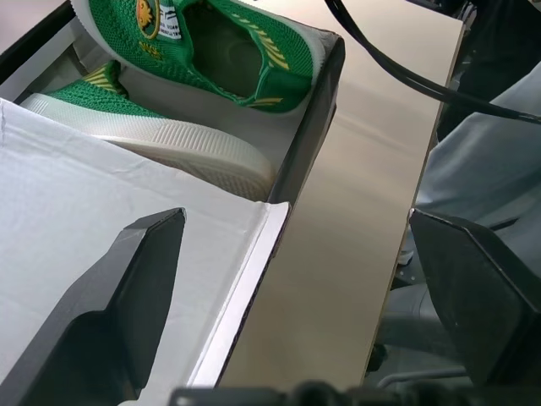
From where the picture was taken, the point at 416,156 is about 30 centimeters away.
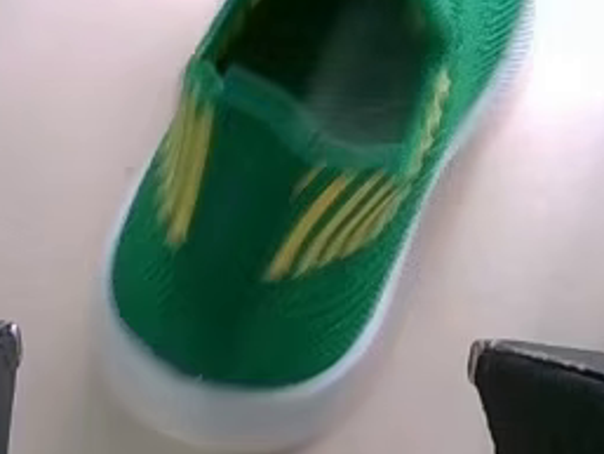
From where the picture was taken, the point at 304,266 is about 15 centimeters away.
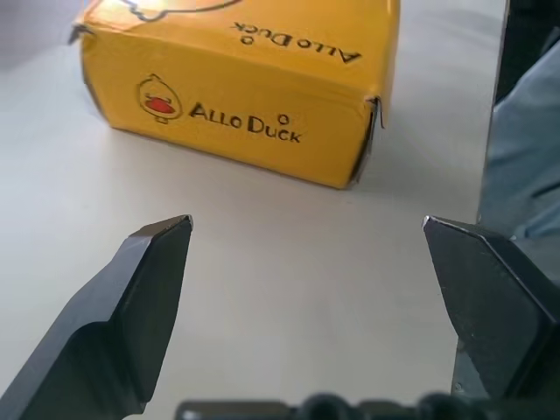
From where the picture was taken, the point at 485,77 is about 31 centimeters away.
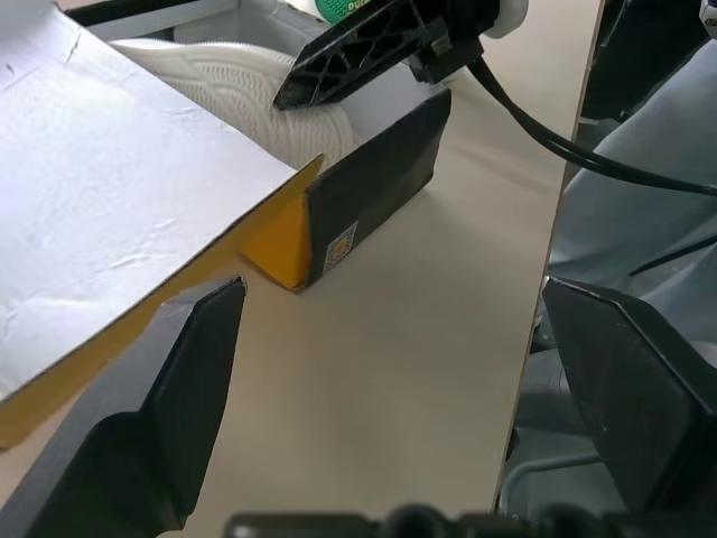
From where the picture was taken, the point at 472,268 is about 24 centimeters away.
